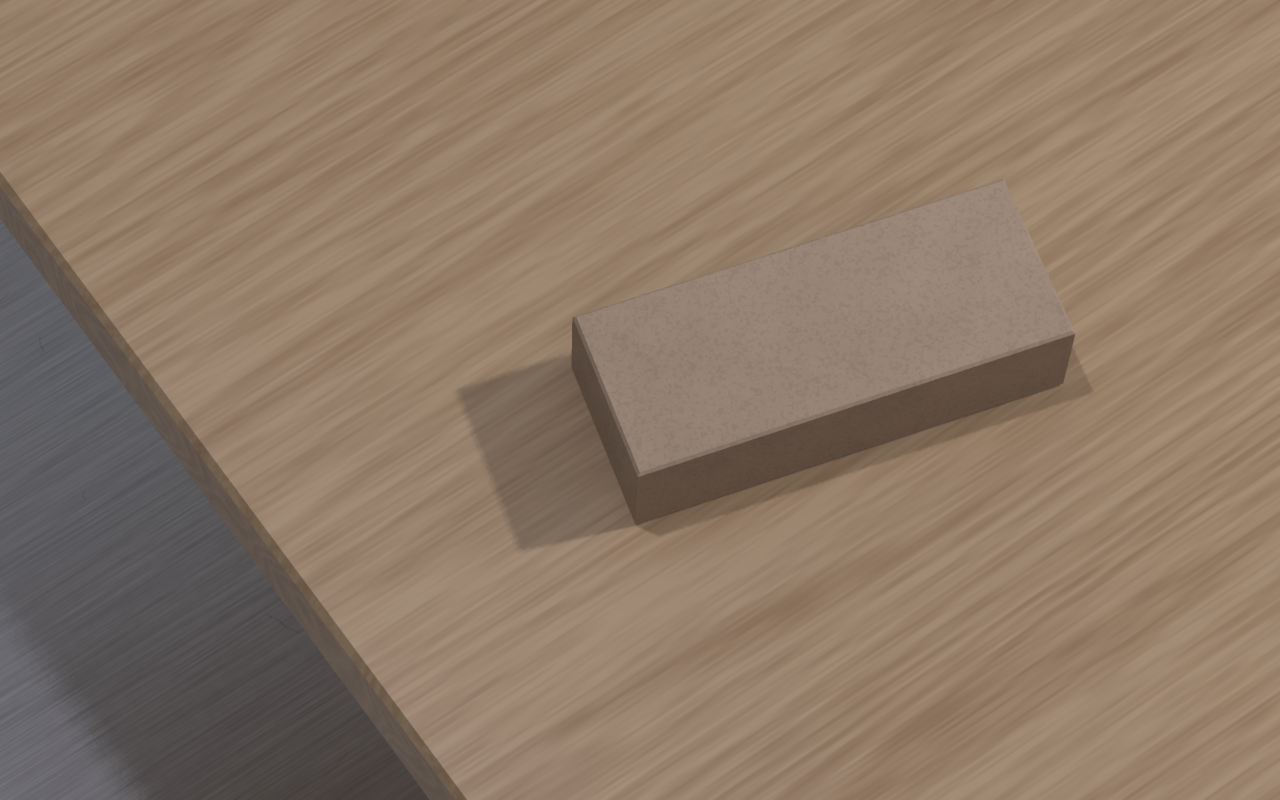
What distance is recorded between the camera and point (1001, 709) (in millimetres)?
1121

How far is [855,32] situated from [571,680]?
0.206 metres

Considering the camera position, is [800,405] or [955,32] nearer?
[800,405]

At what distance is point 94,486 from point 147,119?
2.640 ft

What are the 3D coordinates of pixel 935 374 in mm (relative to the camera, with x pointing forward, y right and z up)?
(1128, 75, 6)

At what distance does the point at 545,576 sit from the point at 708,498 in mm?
47

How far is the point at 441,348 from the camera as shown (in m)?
1.162

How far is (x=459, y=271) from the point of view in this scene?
117.3 centimetres

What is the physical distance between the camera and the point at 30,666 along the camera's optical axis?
194.1 centimetres

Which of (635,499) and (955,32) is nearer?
(635,499)

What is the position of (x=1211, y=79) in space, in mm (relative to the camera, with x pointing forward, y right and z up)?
(1204, 155, 87)

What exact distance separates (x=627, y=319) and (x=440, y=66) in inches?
4.28

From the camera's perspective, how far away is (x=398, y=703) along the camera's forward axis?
3.669ft

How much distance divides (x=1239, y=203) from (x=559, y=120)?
0.601 ft

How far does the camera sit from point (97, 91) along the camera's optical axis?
1.194m

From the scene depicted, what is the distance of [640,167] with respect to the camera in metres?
1.188

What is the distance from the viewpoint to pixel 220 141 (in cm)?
118.8

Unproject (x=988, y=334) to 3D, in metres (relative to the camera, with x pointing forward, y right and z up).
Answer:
(1.134, 0.089, 0.017)

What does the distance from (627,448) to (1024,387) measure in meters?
0.110

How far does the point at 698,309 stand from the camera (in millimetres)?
1135
